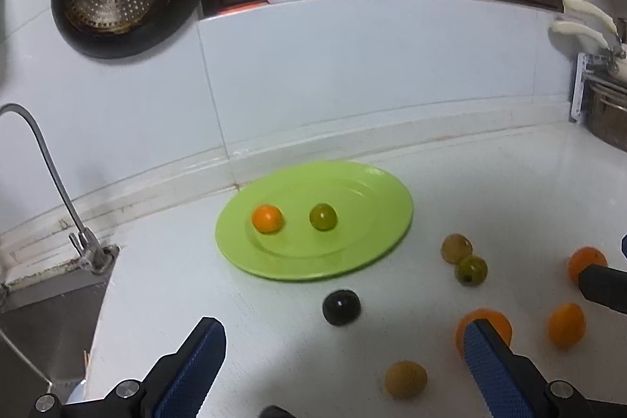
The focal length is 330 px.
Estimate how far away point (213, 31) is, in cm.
34.6
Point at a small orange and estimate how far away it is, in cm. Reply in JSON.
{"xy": [567, 324], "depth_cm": 19.7}
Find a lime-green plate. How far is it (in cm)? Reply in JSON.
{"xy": [373, 205], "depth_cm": 37.4}
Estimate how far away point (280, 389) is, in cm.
21.5
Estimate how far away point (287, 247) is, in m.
0.335
